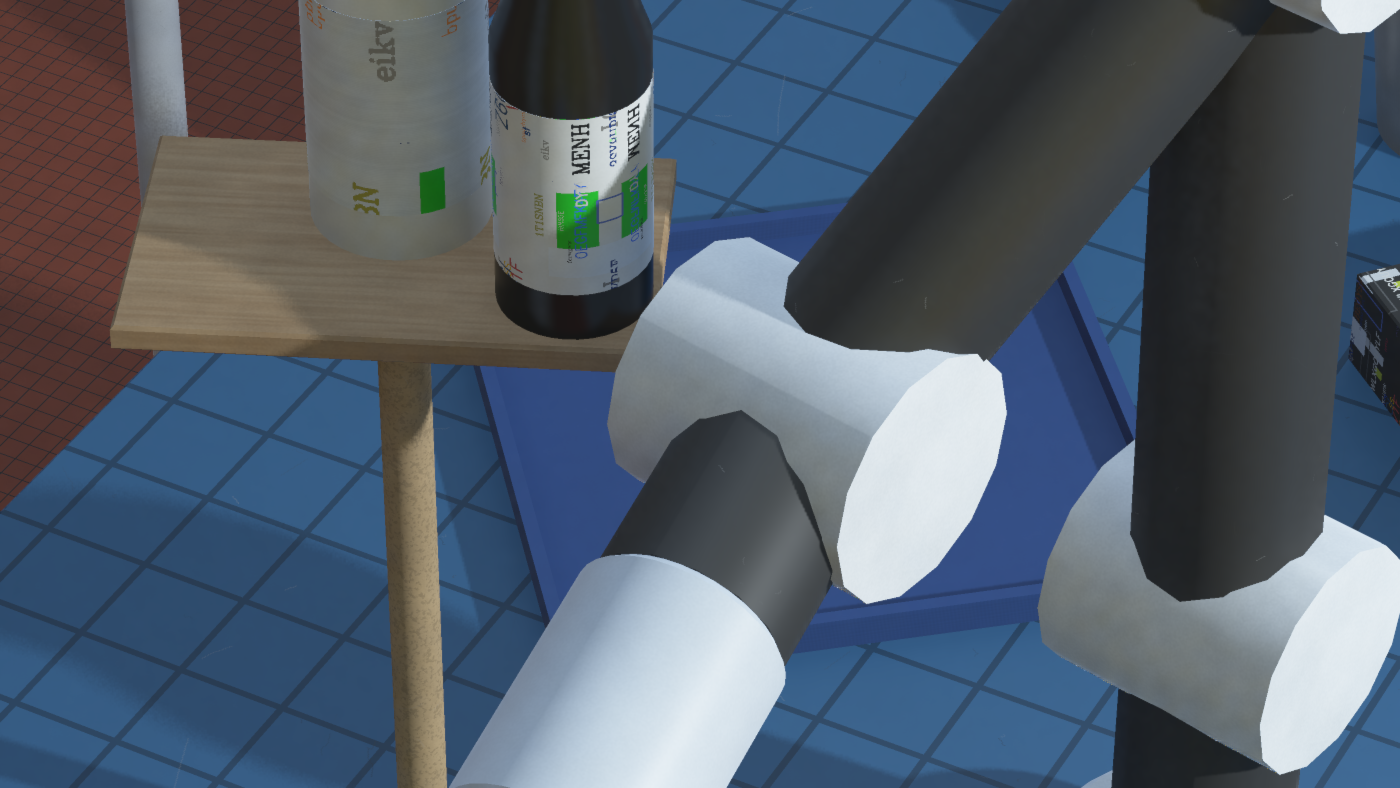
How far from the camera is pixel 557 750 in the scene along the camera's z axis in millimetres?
1258

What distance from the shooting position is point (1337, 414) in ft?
5.717

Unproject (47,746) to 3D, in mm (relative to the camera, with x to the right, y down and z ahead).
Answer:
(-202, 109, 1615)

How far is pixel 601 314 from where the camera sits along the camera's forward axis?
1378 mm

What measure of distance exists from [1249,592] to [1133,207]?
0.422 metres

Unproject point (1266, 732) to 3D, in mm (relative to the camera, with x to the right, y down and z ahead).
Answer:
(155, 93, 1433)

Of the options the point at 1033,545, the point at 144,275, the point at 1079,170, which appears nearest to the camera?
the point at 1079,170

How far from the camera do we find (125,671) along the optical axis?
1.642 m

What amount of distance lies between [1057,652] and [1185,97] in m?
0.230

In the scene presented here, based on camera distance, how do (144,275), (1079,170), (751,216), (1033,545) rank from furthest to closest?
(751,216) > (1033,545) > (144,275) > (1079,170)

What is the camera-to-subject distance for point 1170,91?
4.261 feet

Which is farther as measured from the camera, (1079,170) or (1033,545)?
(1033,545)

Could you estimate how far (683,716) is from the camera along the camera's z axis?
4.170 feet

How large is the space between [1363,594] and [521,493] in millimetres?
346

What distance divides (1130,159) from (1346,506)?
422mm

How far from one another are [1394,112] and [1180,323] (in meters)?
0.490

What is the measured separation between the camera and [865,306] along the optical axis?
131.5cm

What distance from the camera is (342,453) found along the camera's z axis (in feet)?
5.661

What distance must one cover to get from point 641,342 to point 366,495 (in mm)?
387

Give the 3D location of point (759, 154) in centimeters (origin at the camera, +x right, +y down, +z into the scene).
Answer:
(2.1, -8.5, 185.5)

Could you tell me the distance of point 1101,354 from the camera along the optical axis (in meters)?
1.749
